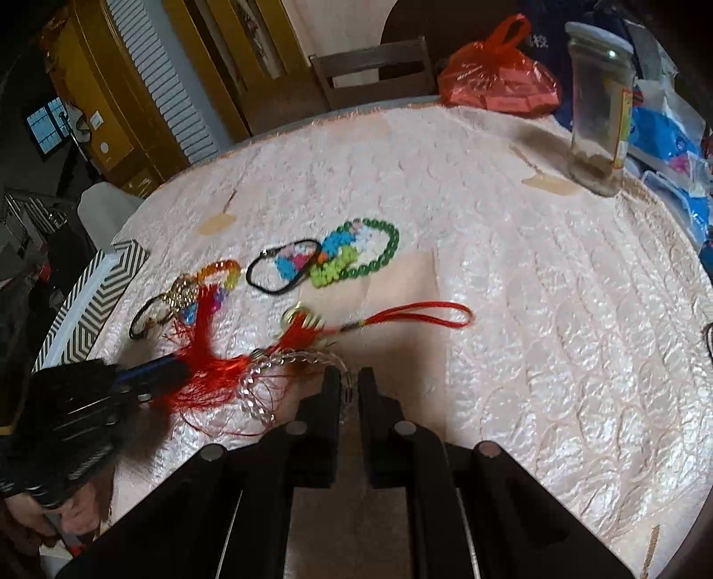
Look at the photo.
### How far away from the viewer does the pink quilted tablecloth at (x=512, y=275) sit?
5.9 inches.

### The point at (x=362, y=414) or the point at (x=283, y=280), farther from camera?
The point at (x=283, y=280).

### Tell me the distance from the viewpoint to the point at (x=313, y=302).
7.2 inches.

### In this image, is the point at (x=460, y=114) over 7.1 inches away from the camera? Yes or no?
Yes.

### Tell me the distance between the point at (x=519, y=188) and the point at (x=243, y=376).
10.8 inches.

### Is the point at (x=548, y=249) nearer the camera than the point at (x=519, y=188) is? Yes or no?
Yes.

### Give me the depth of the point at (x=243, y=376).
6.3 inches.

